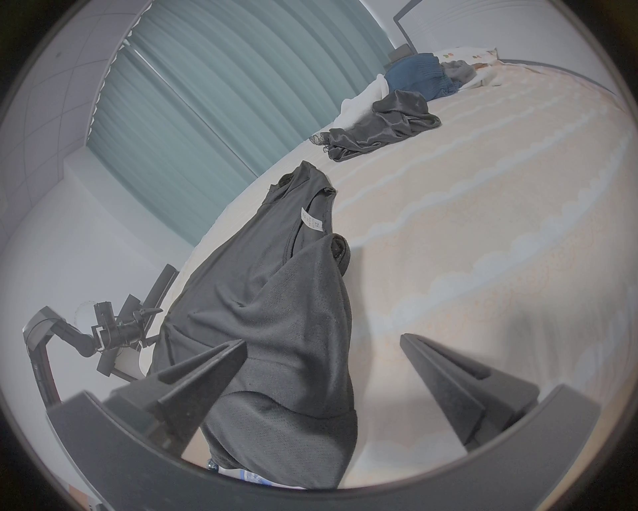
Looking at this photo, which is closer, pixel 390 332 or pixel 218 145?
pixel 390 332

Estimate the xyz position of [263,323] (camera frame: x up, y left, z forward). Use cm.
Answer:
(-5.9, 4.8, 14.0)

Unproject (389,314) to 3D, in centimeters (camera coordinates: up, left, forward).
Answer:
(-3.7, -4.4, 9.9)

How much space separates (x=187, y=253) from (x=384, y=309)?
2.908 meters

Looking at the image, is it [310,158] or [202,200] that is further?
[202,200]

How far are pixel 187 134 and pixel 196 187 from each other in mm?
606

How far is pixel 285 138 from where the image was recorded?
4.450 ft

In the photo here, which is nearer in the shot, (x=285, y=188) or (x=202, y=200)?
(x=285, y=188)

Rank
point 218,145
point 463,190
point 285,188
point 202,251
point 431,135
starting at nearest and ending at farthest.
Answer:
point 463,190 < point 431,135 < point 285,188 < point 202,251 < point 218,145

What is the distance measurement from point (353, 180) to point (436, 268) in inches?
7.49

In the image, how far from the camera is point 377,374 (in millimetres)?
81

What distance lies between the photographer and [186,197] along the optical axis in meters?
1.739

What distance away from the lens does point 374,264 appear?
0.130 metres

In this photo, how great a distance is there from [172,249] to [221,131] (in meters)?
1.777

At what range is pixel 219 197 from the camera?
5.795 feet

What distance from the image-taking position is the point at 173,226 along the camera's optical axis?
2.039m

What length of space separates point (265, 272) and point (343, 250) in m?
0.118

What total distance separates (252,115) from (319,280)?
174.4cm

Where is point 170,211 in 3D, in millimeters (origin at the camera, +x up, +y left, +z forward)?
(591, 1992, 1847)

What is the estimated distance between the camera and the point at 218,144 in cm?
135.6

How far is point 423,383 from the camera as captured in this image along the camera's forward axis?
2.54 inches

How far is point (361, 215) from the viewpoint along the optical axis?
17.9 cm

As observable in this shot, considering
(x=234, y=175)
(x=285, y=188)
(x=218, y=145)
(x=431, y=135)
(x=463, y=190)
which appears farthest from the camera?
(x=234, y=175)
